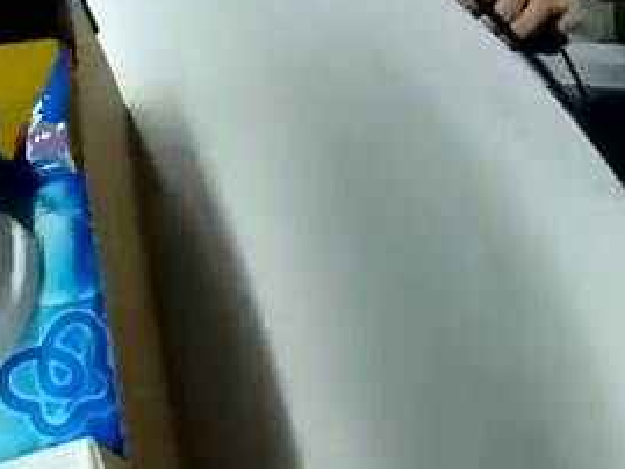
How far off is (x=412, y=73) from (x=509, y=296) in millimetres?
142

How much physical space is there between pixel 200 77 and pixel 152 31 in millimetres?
77

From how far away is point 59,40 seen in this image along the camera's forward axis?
13.2 centimetres

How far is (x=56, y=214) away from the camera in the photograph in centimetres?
15.3

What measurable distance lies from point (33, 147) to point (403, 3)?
0.877 ft

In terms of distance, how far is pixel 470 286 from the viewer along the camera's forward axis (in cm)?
18.9

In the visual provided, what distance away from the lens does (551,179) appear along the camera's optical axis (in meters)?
0.226

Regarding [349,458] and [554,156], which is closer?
[349,458]

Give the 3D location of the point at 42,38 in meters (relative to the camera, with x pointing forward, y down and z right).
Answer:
(0.127, -0.066, -0.076)

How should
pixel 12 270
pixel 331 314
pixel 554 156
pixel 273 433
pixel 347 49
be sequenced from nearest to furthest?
pixel 12 270, pixel 273 433, pixel 331 314, pixel 554 156, pixel 347 49

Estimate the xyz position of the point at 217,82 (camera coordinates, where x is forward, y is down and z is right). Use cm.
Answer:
(26.6, -8.7, -4.9)

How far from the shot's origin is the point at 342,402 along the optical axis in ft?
0.528

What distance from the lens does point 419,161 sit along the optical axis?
22.8 centimetres

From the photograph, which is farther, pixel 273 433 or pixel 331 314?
pixel 331 314

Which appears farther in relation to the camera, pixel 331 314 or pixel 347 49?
pixel 347 49

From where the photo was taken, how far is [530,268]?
19.5cm

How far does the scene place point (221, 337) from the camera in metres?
0.175

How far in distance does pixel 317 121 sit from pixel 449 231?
0.280 ft

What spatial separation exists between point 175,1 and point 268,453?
1.060 ft

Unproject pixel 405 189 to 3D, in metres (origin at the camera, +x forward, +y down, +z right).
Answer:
(0.218, -0.021, 0.042)

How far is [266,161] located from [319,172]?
0.025m

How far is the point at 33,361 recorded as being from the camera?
0.122 m

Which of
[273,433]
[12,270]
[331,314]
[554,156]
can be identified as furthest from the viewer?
[554,156]
